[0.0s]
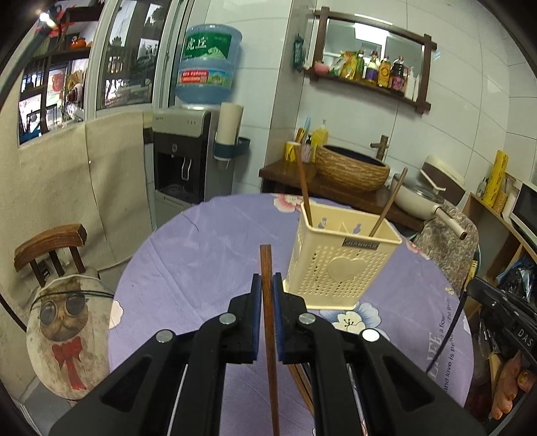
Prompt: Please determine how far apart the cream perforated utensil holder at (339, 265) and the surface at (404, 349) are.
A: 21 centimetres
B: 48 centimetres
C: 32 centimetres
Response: A

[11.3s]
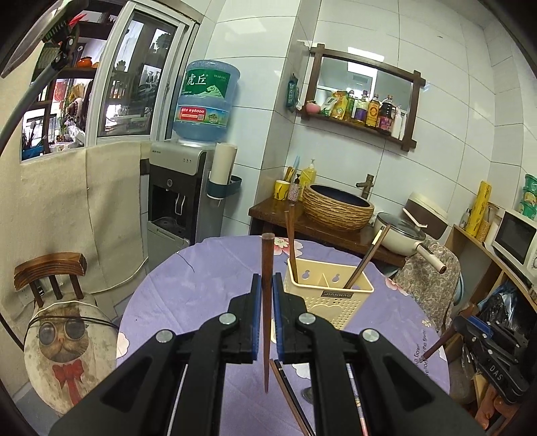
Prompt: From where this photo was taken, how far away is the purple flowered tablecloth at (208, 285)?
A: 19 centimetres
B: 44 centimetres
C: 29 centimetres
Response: B

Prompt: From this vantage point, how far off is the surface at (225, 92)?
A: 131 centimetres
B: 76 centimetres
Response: B

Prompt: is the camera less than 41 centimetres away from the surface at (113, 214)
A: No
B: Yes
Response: A

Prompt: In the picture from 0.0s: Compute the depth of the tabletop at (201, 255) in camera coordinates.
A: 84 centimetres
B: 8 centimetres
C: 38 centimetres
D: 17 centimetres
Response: C

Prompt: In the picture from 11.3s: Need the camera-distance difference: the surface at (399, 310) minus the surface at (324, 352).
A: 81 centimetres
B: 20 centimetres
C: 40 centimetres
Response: C

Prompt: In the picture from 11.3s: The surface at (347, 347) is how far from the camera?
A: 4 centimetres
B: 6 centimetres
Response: B

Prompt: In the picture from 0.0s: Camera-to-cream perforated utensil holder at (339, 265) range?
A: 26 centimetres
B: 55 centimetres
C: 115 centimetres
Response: A

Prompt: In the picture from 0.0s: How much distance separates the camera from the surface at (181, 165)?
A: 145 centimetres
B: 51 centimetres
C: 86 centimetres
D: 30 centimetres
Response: C

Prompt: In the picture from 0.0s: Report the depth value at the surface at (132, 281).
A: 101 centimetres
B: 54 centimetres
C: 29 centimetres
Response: C

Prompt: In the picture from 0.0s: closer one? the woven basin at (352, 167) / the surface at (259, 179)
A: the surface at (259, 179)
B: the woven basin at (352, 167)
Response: B

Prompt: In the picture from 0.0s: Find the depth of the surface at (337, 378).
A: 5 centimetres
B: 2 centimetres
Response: A

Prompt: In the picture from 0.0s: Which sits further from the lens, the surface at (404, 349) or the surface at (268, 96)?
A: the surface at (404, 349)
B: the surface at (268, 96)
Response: B

